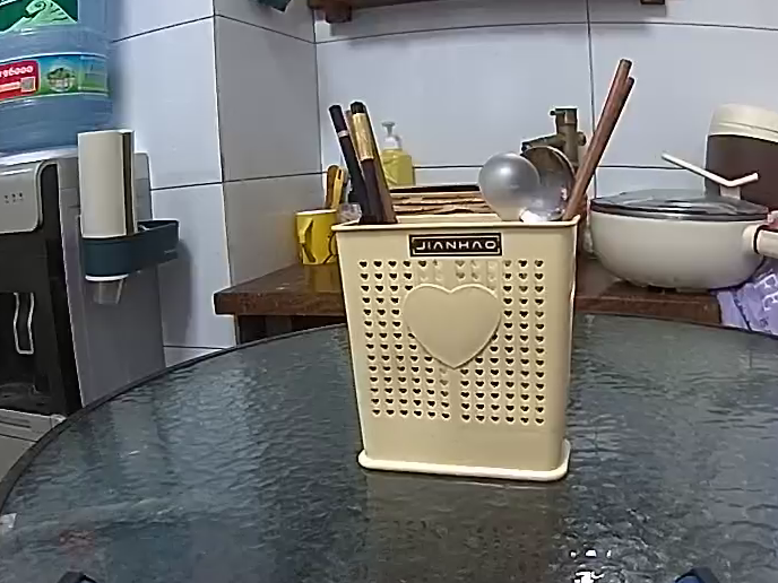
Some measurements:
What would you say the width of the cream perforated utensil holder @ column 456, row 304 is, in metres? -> 0.134 m.
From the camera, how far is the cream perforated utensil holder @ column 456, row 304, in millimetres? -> 402 mm.
